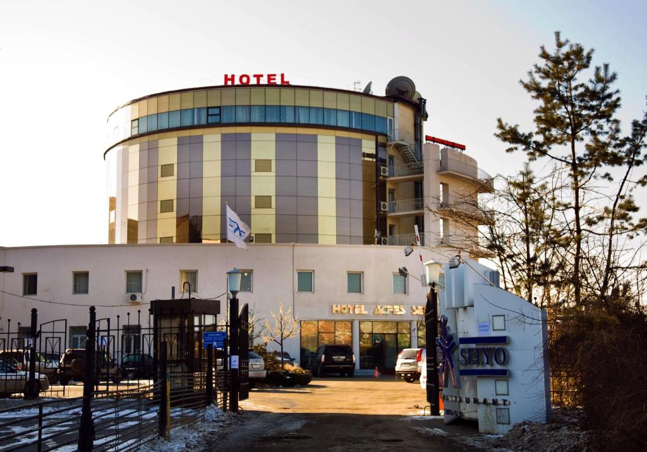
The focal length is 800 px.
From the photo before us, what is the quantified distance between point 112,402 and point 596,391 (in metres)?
7.41

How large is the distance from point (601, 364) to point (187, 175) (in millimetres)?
51479

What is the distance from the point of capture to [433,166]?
62.2m

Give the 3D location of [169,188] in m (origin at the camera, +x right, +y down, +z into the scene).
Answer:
(-11.62, -2.86, 60.78)

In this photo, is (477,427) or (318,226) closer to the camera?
(477,427)

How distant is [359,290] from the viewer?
2185 inches

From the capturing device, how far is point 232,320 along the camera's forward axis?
69.4 feet

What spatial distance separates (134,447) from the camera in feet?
44.0

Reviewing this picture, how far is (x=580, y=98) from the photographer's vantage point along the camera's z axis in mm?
21031

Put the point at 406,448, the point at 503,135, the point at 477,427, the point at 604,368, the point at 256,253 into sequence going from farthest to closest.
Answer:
the point at 256,253 → the point at 503,135 → the point at 477,427 → the point at 406,448 → the point at 604,368

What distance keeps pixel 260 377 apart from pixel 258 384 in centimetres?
34

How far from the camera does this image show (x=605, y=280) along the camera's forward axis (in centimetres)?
1421

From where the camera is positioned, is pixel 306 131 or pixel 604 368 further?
pixel 306 131

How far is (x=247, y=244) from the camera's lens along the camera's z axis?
180 ft

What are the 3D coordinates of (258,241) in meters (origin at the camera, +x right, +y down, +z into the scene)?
(-4.83, 1.12, 59.50)

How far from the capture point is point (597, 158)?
20234 mm

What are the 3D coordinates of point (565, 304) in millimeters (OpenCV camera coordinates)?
(5030, 1631, 16750)

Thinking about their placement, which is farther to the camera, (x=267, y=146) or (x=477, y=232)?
(x=267, y=146)

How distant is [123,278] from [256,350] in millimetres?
14608

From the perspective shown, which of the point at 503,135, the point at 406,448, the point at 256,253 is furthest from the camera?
the point at 256,253

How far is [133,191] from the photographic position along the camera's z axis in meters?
62.8

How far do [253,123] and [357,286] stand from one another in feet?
48.5

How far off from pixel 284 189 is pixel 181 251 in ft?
31.6
